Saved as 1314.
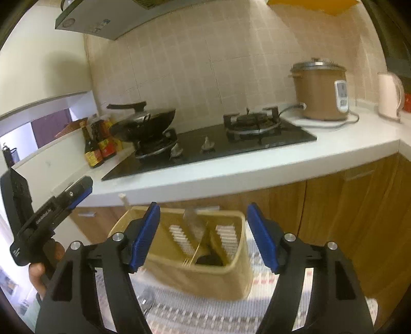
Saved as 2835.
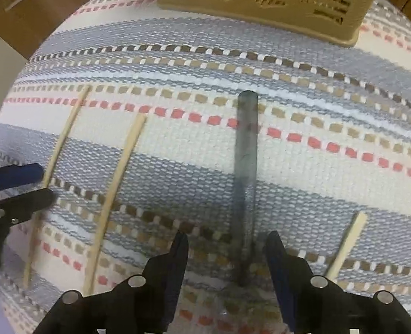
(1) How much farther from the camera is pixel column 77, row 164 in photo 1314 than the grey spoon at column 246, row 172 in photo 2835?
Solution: 55.1 centimeters
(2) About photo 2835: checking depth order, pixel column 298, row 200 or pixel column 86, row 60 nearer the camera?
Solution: Pixel column 298, row 200
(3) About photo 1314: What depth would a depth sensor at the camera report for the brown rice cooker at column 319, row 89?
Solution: About 43.4 centimeters
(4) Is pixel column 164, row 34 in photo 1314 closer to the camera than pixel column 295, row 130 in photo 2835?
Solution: No
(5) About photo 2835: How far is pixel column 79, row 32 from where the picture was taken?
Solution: About 20.5 centimeters
